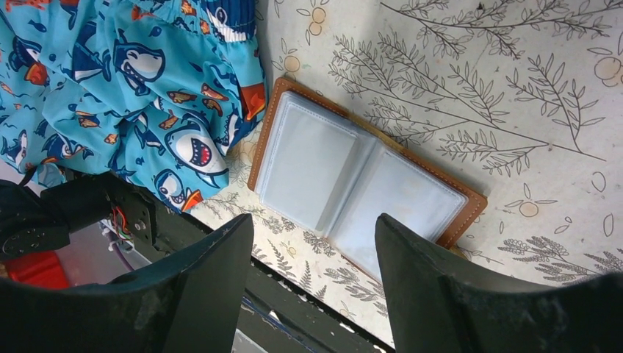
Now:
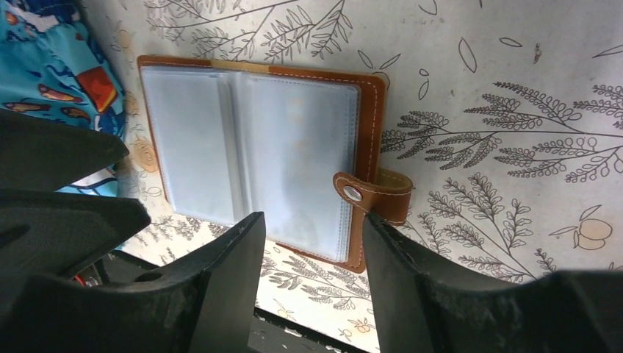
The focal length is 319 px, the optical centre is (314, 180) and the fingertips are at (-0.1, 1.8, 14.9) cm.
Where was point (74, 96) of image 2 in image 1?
[223, 96]
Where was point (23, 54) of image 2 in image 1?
[186, 44]
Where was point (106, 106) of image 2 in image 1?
[254, 115]
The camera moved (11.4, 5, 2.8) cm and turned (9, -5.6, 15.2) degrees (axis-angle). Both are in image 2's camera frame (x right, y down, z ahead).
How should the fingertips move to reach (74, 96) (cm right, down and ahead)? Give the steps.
In image 1: (223, 96)
Lens distortion: small
With the camera's turn undone = (223, 96) rotated by (-9, 5.6, -15.2) degrees = (246, 170)
Disparity in x = 246 - 74 = 172 px
Pixels from centre = 246 - 314 = -68 px
Depth = (focal length * move right - pixels from centre * move ahead) / disparity = (319 * 11.4 - (-68) * 2.8) / 172 = (3636.6 - (-190.4)) / 172 = 3827 / 172 = 22.2 cm
Right of the camera ≈ -16.9 cm
Down from the camera ≈ -5.9 cm
From the fingertips = (right, down, depth) - fingertips = (-16.9, -5.9, 22.2) - (-0.1, 1.8, 14.9) = (-16.8, -7.7, 7.3) cm
Is that point where the fingertips would close? no
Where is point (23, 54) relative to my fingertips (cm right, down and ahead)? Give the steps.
In image 1: (186, 44)
Lens distortion: small
With the camera's turn undone = (186, 44) rotated by (-9, 5.6, -15.2) degrees = (203, 134)
Disparity in x = 203 - 23 = 180 px
Pixels from centre = 203 - 314 = -111 px
Depth = (focal length * move right - pixels from centre * move ahead) / disparity = (319 * 11.4 - (-111) * 2.8) / 180 = (3636.6 - (-310.8)) / 180 = 3947.4 / 180 = 21.9 cm
Right of the camera ≈ -20.2 cm
Down from the camera ≈ -8.7 cm
From the fingertips = (right, down, depth) - fingertips = (-20.2, -8.7, 21.9) - (-0.1, 1.8, 14.9) = (-20.1, -10.5, 7.0) cm
Is that point where the fingertips would close? no
